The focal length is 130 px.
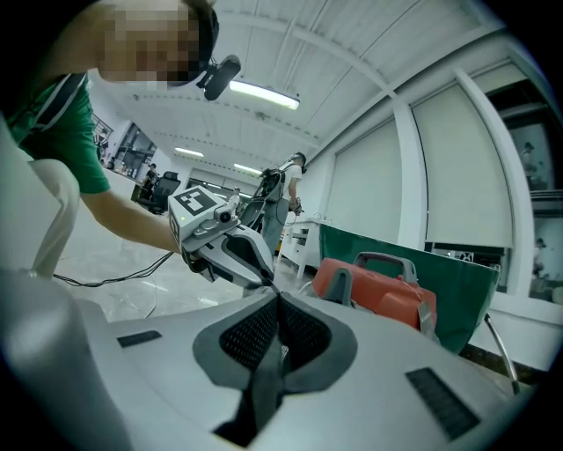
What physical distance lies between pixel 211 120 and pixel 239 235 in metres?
3.93

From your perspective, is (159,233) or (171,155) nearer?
(159,233)

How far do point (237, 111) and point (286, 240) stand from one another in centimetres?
277.9

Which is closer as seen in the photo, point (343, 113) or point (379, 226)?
point (379, 226)

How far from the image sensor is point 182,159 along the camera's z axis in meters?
4.48

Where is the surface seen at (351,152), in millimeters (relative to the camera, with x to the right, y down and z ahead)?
(1255, -1340, 2103)

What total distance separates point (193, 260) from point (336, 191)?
2.48m

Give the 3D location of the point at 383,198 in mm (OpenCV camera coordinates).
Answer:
(1204, -334, 1354)

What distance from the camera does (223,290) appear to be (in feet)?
2.55

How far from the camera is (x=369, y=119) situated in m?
1.50

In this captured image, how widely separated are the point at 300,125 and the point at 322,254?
9.032 feet

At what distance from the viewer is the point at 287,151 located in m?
3.42

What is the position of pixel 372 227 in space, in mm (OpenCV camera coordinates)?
(1071, 10, 1422)

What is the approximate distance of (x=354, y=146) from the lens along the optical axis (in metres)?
2.07

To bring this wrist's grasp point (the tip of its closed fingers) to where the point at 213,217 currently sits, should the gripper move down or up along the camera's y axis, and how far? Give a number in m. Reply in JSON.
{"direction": "up", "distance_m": 0.068}

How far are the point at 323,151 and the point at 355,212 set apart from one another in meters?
1.90

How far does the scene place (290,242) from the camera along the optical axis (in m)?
2.02

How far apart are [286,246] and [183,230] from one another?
202.8cm

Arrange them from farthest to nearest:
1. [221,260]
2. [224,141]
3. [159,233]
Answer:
[224,141] → [159,233] → [221,260]

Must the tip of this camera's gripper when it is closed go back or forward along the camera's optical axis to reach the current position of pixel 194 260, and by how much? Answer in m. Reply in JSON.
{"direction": "forward", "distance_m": 0.077}

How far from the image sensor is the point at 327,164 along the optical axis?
98.53 inches

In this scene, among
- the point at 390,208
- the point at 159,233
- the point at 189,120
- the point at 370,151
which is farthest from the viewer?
the point at 189,120

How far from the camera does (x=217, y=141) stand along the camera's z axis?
3.50 meters

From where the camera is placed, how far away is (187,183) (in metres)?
4.60

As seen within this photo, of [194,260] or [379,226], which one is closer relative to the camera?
[194,260]

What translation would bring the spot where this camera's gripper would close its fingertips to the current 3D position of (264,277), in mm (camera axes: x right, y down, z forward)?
(-16, 12, 63)

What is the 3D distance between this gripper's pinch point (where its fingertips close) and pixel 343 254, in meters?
0.71
